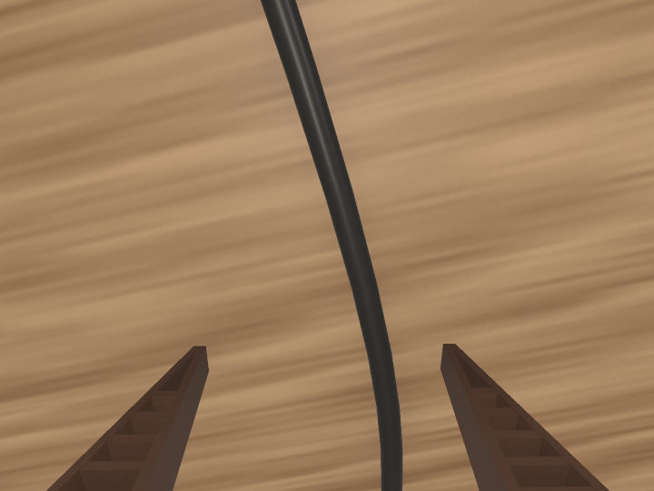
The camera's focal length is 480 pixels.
how far away is the spot at pixel column 523, row 313 from the camera in this shot
I need it in inches.
4.2

Tell me the distance from the camera to the spot at pixel column 629, row 336. I need it in inches.
4.3

Looking at this photo, what's the depth of the spot at pixel column 451, row 177? I need it in inches.
3.7

Checking: how far is the spot at pixel column 557, row 216 from my camera right now? I need it in inches.
3.8

